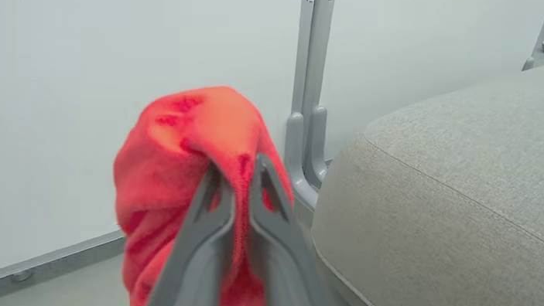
From this vantage point, how far off is point (525, 28), in m? Number only.
Answer:
1.237
Point (401, 223) further away than point (138, 79)?
Answer:
No
Guess how far point (283, 43) is from the lens. I need it in m. Number only.
Answer:
0.714
Is point (525, 147) nearer than 1 meter to the camera or not?
Answer:
Yes
So how far away from us is point (12, 28) in this picture, in m? Number only.
Answer:
0.442
